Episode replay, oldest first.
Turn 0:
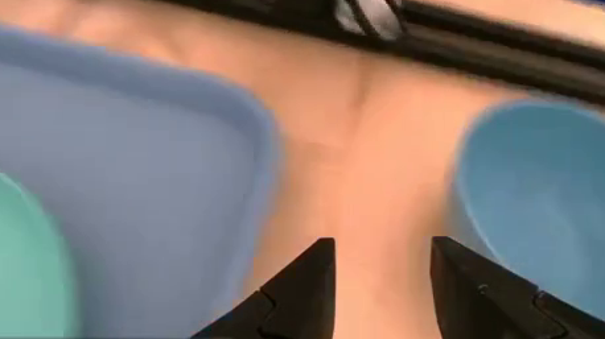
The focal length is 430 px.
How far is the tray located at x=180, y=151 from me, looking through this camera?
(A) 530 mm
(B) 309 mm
B
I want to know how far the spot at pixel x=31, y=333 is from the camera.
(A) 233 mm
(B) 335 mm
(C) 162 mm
A
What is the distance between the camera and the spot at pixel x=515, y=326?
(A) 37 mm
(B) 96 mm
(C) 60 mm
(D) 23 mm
C
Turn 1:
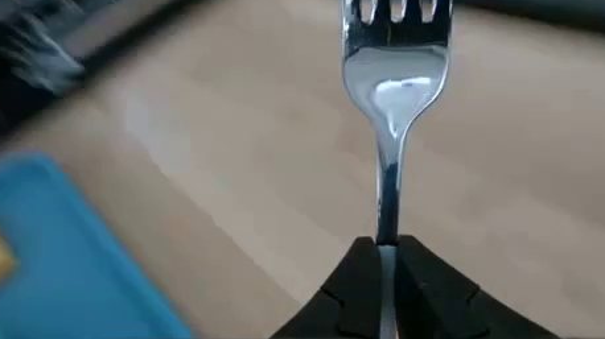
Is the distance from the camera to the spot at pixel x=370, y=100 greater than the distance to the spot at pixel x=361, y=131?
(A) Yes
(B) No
B
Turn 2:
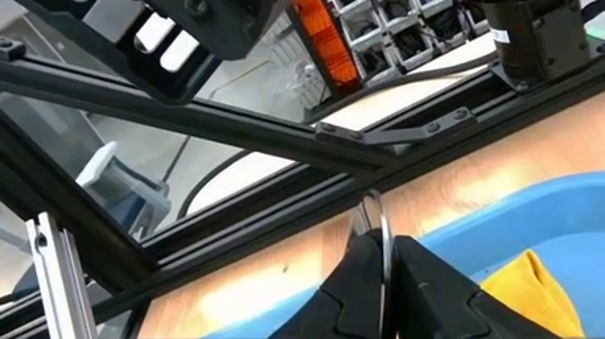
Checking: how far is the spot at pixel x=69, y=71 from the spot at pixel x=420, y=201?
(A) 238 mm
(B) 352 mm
A
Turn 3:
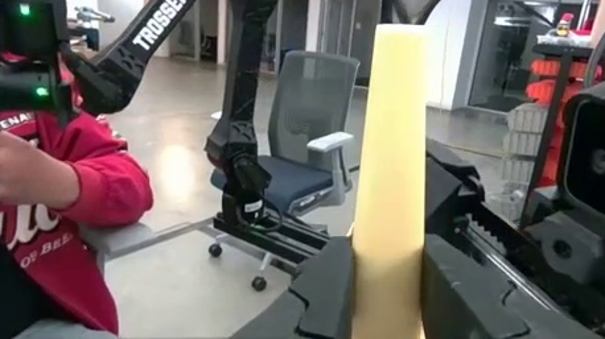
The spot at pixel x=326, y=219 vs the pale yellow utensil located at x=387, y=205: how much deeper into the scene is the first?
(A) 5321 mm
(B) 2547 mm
B
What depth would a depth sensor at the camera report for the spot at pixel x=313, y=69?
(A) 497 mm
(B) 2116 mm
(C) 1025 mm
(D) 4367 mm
B
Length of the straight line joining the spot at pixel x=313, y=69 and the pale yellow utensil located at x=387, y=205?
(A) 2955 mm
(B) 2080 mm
B
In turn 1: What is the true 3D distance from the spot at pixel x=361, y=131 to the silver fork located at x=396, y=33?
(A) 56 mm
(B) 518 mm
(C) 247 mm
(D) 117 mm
C
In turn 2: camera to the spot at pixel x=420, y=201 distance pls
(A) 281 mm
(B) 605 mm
A
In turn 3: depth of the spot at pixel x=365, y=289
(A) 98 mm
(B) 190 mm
A
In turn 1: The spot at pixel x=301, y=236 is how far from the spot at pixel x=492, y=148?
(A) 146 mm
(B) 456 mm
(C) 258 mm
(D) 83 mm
A
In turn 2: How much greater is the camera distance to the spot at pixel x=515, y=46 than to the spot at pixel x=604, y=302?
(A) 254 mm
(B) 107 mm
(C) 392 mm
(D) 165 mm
B
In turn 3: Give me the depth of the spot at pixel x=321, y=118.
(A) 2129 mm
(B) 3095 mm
A
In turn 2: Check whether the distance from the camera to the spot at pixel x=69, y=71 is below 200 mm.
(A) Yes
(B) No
B
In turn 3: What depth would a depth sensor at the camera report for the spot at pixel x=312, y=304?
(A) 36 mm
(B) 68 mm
B
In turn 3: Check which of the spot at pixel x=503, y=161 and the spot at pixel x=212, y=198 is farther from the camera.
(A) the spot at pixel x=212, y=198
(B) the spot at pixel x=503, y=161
A
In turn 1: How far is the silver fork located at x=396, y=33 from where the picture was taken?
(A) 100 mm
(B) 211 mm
A
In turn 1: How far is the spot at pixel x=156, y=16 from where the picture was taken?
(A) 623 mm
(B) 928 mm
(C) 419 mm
A
